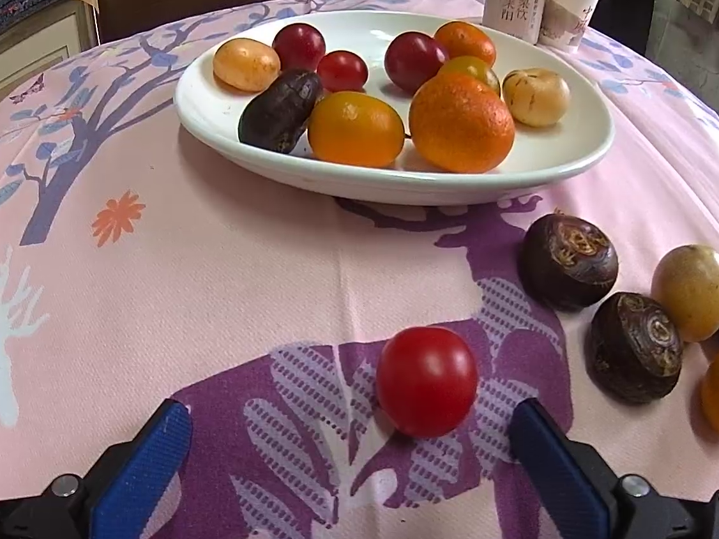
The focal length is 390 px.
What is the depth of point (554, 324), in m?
0.13
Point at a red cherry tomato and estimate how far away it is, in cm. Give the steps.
Location: (428, 376)
Edge pixels: (427, 327), (427, 437)
Size in the image = 437 − 327 = 110 px
Physical size ≈ 3.0 cm
Depth = focal length × physical size / size in the image = 390 × 3.0 / 110 = 10.6 cm
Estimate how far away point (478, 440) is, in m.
0.11
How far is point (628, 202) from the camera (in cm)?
17.7
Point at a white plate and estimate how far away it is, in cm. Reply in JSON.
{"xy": [541, 157], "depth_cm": 17.7}
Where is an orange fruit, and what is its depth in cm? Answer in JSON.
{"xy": [460, 125], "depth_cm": 13.9}
